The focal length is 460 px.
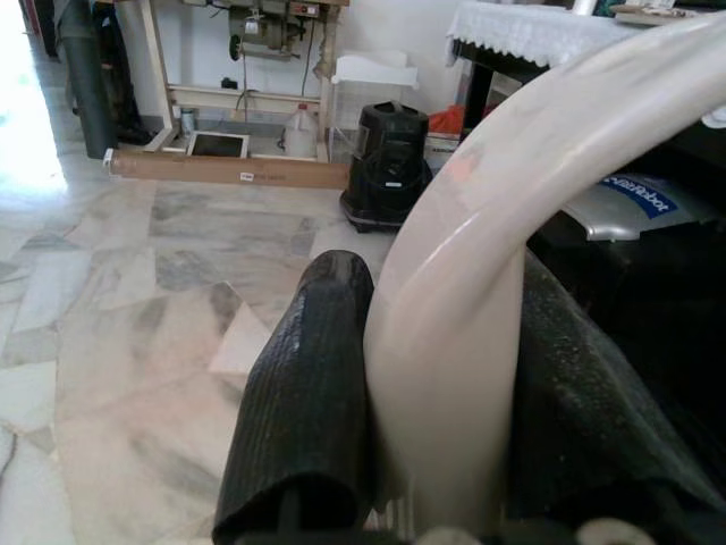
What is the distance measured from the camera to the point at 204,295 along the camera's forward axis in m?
1.158

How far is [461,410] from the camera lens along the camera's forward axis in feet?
0.192

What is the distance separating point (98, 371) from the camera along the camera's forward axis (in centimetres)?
91.8

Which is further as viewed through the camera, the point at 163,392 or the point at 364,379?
the point at 163,392

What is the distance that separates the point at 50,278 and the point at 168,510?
73.1 cm

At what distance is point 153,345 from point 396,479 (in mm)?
1050

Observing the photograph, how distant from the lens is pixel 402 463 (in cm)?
6.0

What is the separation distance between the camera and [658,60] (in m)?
0.070

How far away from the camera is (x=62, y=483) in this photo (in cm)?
73.3

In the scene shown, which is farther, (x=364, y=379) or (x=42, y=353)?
(x=42, y=353)

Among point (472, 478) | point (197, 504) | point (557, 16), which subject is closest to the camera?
point (472, 478)

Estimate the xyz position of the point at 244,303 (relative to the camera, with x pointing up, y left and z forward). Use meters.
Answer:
(-0.097, 0.301, 1.150)

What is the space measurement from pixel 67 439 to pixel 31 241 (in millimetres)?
722

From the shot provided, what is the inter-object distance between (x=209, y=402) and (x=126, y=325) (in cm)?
31.1

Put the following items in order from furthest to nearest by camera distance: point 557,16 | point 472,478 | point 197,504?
1. point 557,16
2. point 197,504
3. point 472,478

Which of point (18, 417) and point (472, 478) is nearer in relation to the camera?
point (472, 478)

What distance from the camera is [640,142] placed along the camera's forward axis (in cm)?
7.1

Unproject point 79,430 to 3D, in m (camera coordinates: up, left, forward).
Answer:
(-0.294, 0.504, 0.810)

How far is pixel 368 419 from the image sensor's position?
0.060 meters

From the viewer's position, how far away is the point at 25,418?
0.819m

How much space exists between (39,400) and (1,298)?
36.3 centimetres

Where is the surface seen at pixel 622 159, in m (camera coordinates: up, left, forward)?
(0.017, -0.041, 0.073)

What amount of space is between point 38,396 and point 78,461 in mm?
181
